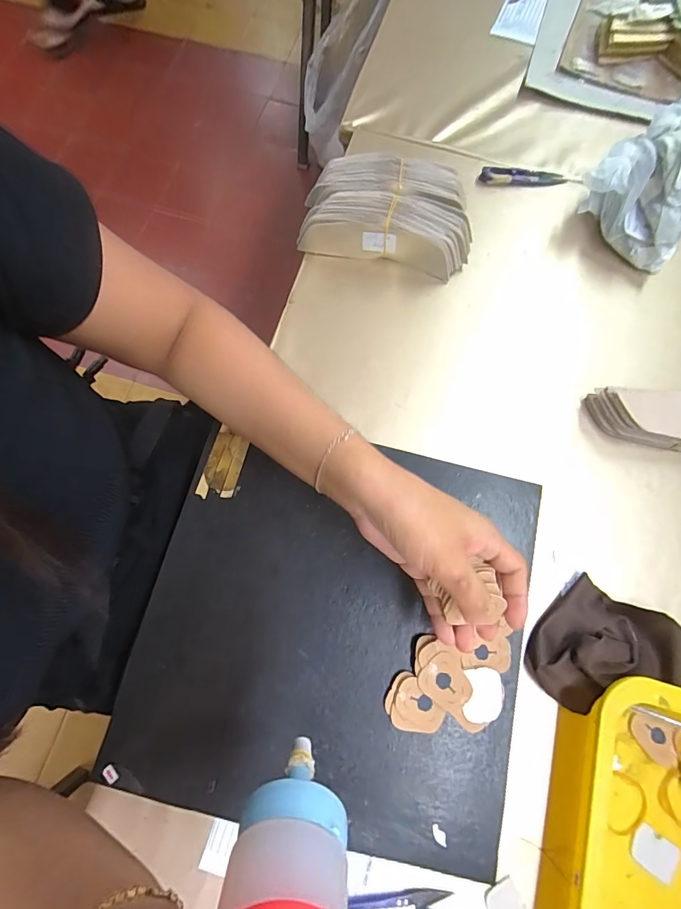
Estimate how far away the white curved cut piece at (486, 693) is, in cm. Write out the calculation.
Endpoints: (484, 667), (484, 726)
Real size ≈ 4.6 cm
Size in pixels = 726 - 667 = 59 px
Focal length ≈ 400 px
Depth = focal length × real size / size in pixels = 400 × 4.6 / 59 = 31.2 cm
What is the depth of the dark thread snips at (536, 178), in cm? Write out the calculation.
Endpoints: (478, 175), (582, 181)
Real size ≈ 12.5 cm
Size in pixels = √((582 - 478)² + (181 - 175)²) = 104 px
Depth = focal length × real size / size in pixels = 400 × 12.5 / 104 = 48.1 cm
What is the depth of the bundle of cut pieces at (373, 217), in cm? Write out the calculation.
Endpoints: (305, 200), (471, 235)
Real size ≈ 18.4 cm
Size in pixels = √((471 - 305)² + (235 - 200)²) = 170 px
Depth = focal length × real size / size in pixels = 400 × 18.4 / 170 = 43.3 cm
